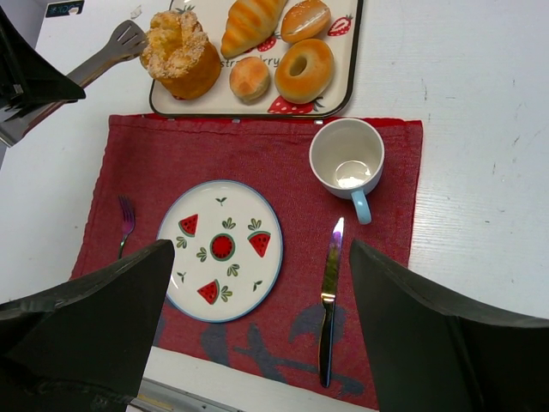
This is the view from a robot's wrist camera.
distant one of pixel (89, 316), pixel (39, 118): Pixel (39, 118).
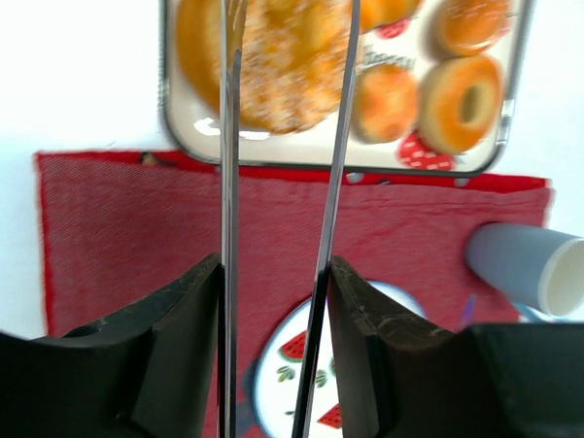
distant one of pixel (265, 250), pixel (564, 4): Pixel (564, 4).
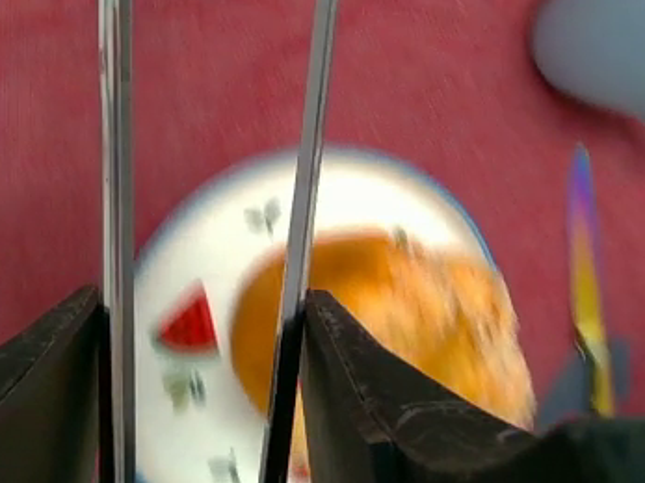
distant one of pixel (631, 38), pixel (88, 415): Pixel (631, 38).
